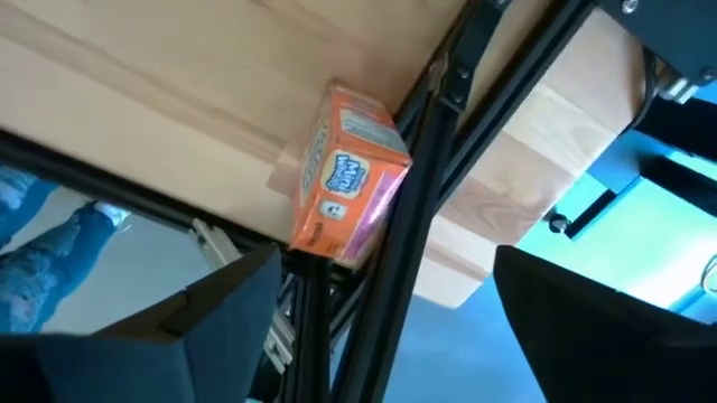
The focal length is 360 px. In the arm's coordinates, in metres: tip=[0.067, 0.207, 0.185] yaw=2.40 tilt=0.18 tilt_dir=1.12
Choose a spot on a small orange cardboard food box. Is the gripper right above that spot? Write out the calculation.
Small orange cardboard food box: pixel (343, 179)
Going straight down, the gripper lands at: (371, 157)
Gap right in the image ≈ -0.013 m
Gap up in the image ≈ -0.011 m
Image right, in the arm's axes = (cos(yaw), sin(yaw)) = (cos(2.40), sin(2.40)) = (-0.737, 0.675)
Image up, in the arm's axes = (-sin(yaw), cos(yaw)) = (-0.675, -0.737)
Move = gap right * image right + gap up * image up = -0.013 * (-0.737, 0.675) + (-0.011) * (-0.675, -0.737) = (0.017, -0.001) m
Target = tip + move = (0.067, 0.207) + (0.017, -0.001) = (0.084, 0.206) m
Distance to move = sqrt(0.017^2 + (-0.001)^2) = 0.017 m
Lined up (within 0.02 m)? 0.017 < 0.02, so yes
